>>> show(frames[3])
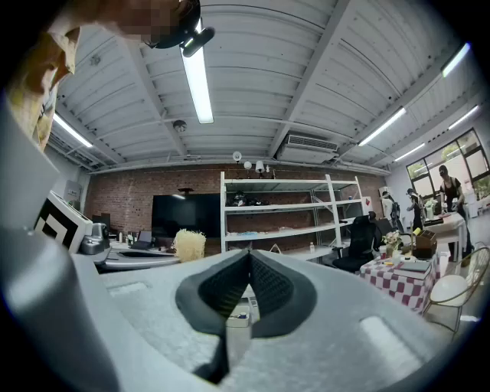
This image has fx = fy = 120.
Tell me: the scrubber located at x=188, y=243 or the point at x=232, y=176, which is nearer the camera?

The scrubber located at x=188, y=243.

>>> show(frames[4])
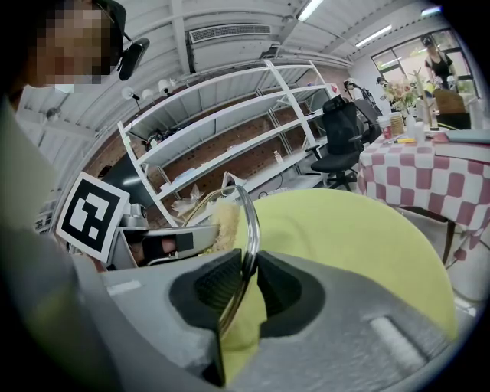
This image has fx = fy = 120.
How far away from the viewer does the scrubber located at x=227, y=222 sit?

0.16m.

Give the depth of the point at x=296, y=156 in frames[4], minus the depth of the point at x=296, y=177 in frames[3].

-1.24m.

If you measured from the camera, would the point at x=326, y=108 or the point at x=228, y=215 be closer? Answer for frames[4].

The point at x=228, y=215.

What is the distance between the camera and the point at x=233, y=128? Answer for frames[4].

1.72m.

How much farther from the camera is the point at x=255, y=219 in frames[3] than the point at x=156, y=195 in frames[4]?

1.29m.

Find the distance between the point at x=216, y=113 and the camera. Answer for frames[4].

1.05m.

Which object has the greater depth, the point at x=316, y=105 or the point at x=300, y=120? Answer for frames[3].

The point at x=300, y=120.

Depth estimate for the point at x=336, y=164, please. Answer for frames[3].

2.76m.

